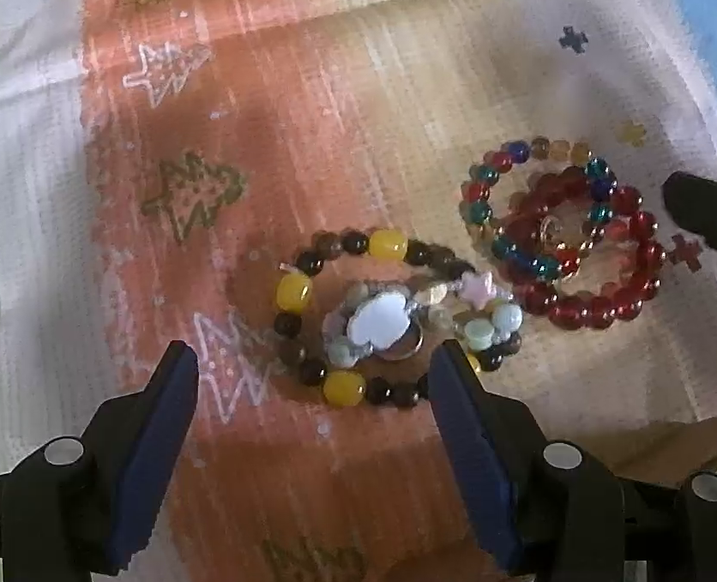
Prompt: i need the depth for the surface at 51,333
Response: 17.5 centimetres

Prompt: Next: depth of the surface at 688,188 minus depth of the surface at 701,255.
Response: -6.6 centimetres

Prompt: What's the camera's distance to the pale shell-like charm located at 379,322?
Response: 17.5 centimetres

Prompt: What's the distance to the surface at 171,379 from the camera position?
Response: 10.4 centimetres

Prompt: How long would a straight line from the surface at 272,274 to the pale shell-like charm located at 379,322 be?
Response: 4.3 centimetres

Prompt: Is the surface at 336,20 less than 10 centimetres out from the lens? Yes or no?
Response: No

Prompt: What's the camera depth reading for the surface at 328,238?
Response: 19.0 centimetres

